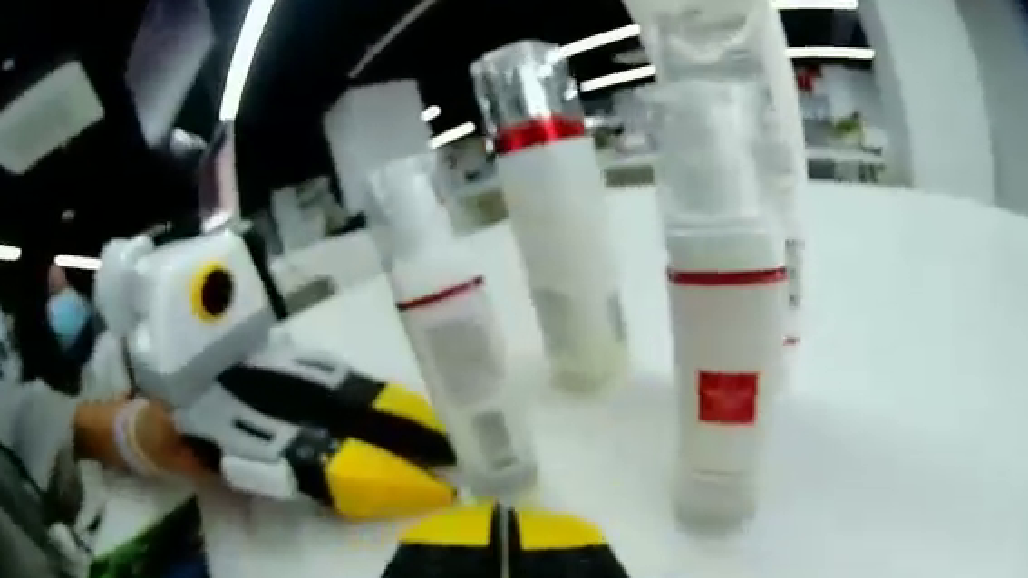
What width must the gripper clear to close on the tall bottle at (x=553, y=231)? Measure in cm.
4.4 cm
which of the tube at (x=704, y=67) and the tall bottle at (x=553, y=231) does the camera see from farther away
The tall bottle
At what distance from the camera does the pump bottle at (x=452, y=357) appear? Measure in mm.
121 mm
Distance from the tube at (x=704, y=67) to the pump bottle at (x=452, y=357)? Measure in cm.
13.1 cm
